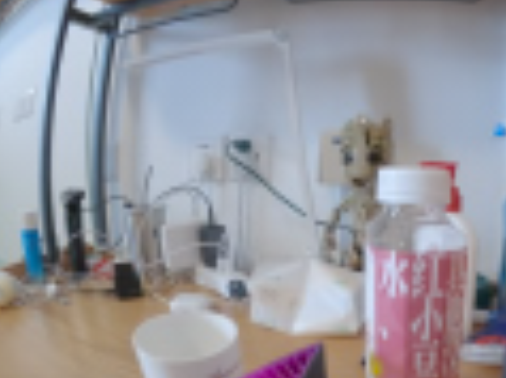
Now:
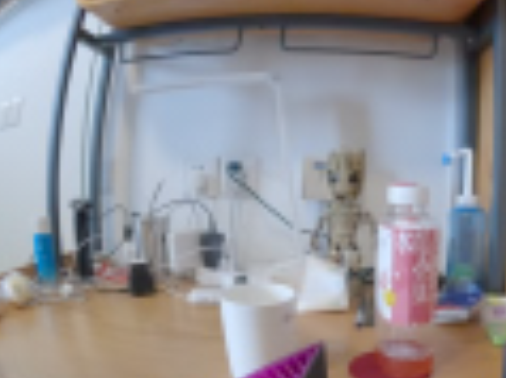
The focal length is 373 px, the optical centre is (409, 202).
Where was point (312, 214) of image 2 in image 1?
[331, 202]
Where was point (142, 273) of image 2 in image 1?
[127, 274]
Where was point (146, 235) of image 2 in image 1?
[136, 229]
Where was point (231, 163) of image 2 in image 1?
[239, 141]
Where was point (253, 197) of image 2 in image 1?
[260, 182]
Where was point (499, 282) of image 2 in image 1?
out of view
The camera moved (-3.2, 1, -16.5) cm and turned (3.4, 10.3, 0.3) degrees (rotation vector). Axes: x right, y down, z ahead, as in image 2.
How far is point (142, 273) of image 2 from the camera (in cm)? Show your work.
In image 1: (127, 274)
Lens distortion: too large to triangulate
Depth ≈ 48.2 cm
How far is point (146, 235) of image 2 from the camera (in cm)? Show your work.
In image 1: (136, 229)
Lens distortion: too large to triangulate
Depth ≈ 53.4 cm
